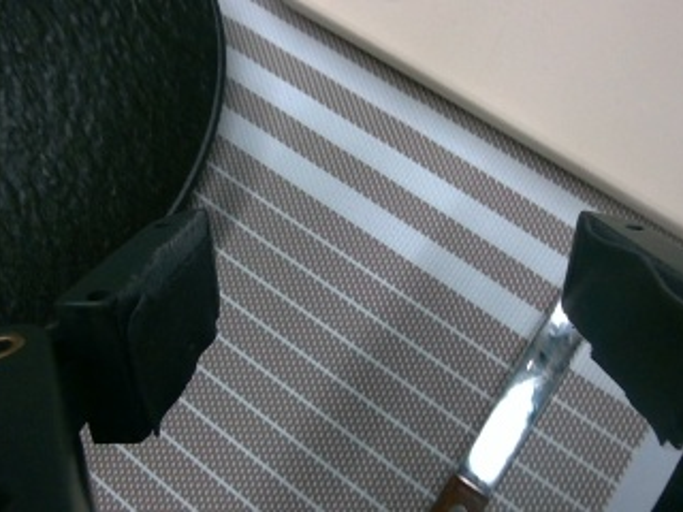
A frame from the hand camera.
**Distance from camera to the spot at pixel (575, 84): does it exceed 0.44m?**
no

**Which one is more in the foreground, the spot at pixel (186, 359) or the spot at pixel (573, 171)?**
spot at pixel (186, 359)

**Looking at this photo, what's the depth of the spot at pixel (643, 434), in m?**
0.153

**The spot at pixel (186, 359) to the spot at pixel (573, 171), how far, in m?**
0.152

